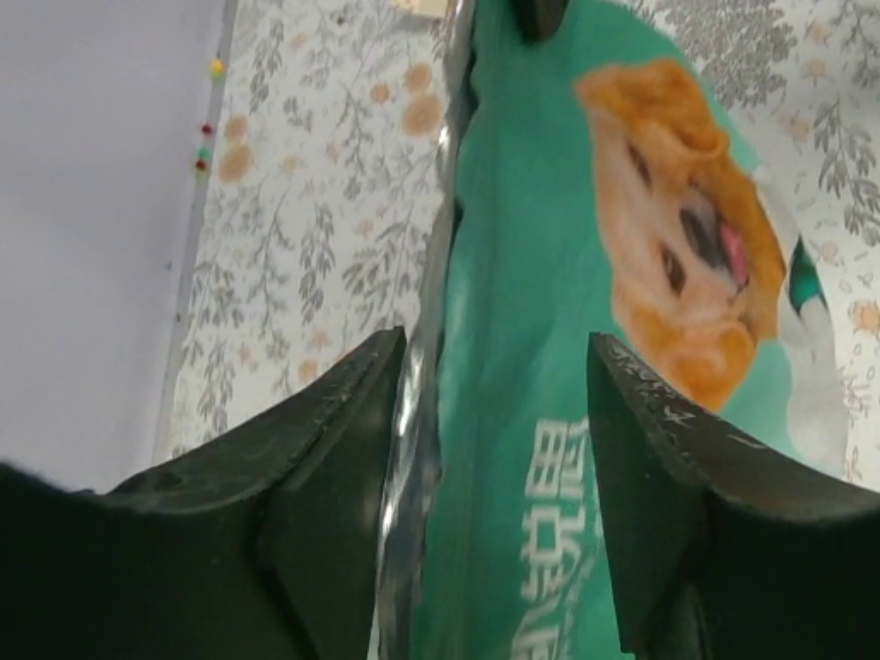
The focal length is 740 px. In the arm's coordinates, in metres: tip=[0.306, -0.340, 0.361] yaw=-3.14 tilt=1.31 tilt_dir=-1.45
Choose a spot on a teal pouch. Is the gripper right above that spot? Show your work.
Teal pouch: at (629, 240)
Spot straight below the gripper: (498, 353)
Offset right in the picture ≈ 0.017 m
Offset up in the picture ≈ 0.045 m
Picture right, in the arm's axes = (cos(yaw), sin(yaw)) = (cos(-3.14), sin(-3.14)) = (-1.000, -0.002)
Picture up, in the arm's axes = (-sin(yaw), cos(yaw)) = (0.002, -1.000)
Move = offset right × picture right + offset up × picture up = 0.017 × (-1.000, -0.002) + 0.045 × (0.002, -1.000) = (-0.017, -0.045) m
Target = tip + move = (0.306, -0.340) + (-0.017, -0.045) = (0.289, -0.385) m
Length of the move = √((-0.017)² + (-0.045)²) = 0.048 m
Lined up (within 0.02 m)? 0.048 ≥ 0.02, so no
